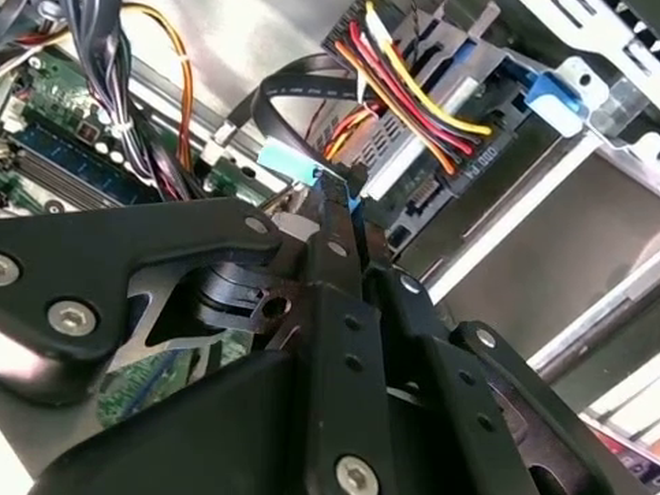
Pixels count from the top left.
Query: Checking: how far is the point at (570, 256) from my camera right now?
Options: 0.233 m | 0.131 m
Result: 0.233 m
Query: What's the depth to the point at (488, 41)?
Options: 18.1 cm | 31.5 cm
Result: 18.1 cm
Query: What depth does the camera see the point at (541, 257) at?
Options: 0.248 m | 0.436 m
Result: 0.248 m
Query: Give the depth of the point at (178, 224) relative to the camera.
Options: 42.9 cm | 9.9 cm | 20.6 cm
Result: 9.9 cm
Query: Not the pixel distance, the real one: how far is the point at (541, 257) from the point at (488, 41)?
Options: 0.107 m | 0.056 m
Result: 0.107 m
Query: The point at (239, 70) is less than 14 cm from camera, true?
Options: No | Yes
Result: No
